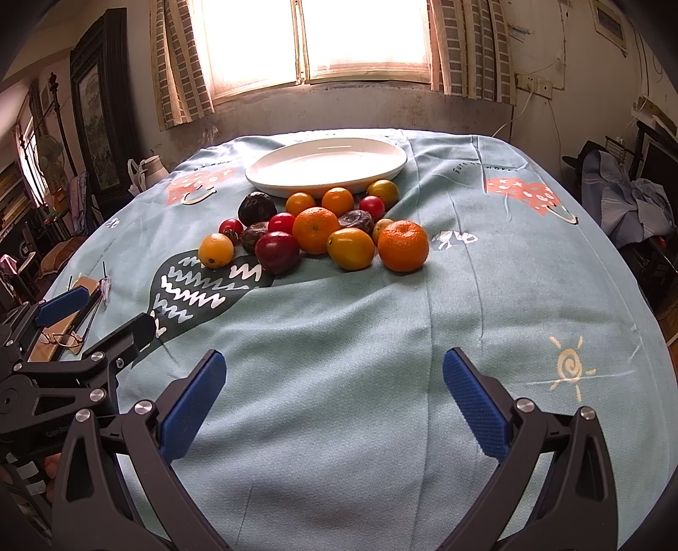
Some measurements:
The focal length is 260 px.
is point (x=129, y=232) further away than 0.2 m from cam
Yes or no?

Yes.

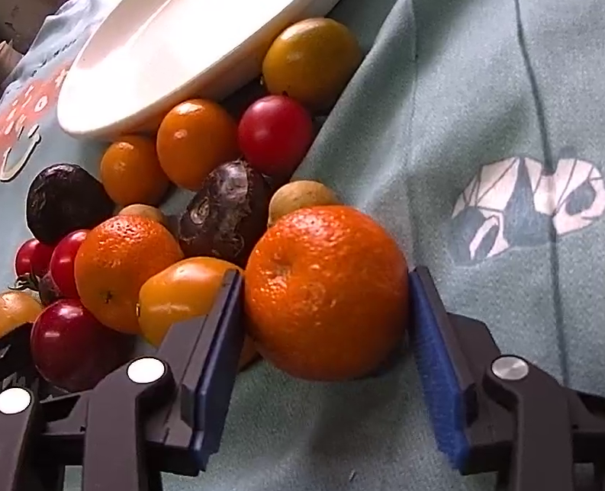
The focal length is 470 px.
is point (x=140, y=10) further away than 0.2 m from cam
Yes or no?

Yes.

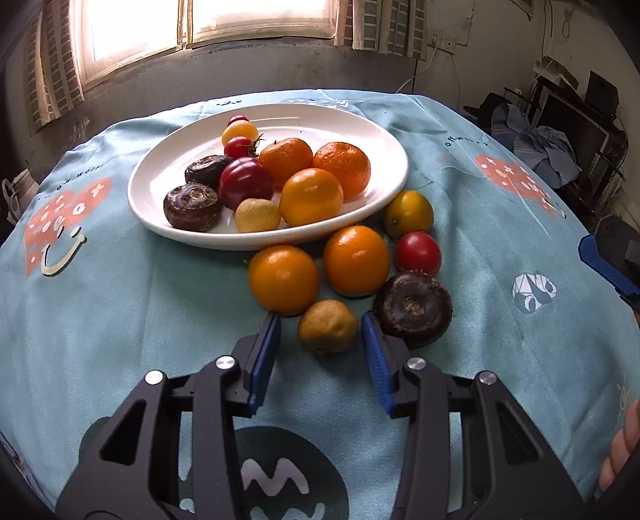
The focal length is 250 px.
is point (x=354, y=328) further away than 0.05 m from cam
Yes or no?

Yes.

